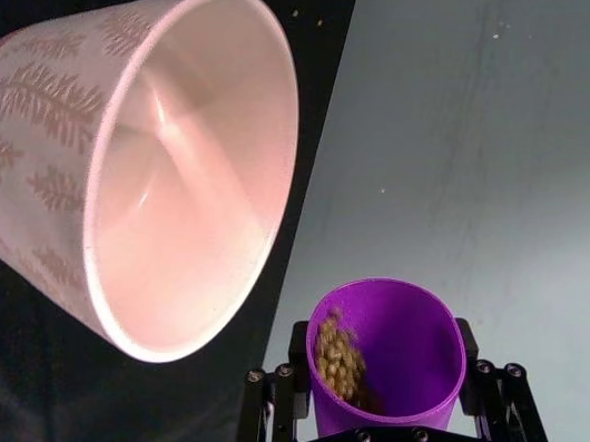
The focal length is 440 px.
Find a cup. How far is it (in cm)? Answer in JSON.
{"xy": [146, 114], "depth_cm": 20.9}
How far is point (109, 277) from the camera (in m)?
0.177
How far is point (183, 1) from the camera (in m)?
0.120
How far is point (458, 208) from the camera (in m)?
0.754
